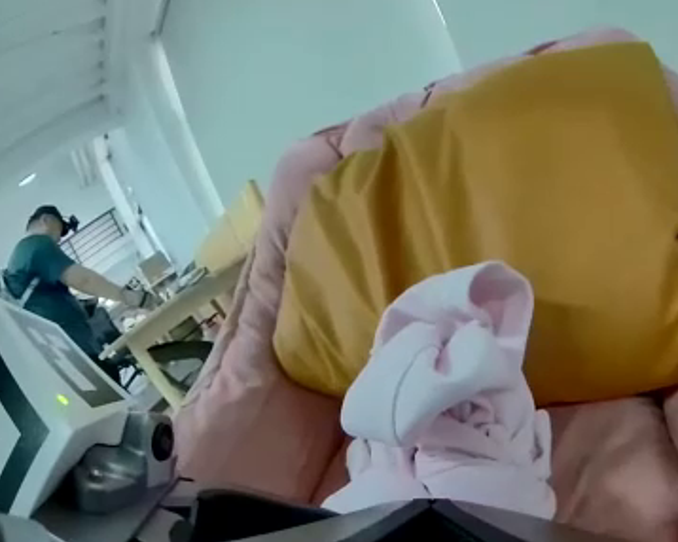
Operator: The point at (269, 273) — depth?
[1] 885mm
[2] 459mm
[3] 1707mm
Robot: 2
Operator: The point at (252, 340) — depth?
[1] 393mm
[2] 818mm
Robot: 1
Operator: The point at (483, 537) — depth?
[1] 189mm
[2] 49mm
[3] 369mm
[4] 97mm
Robot: 2
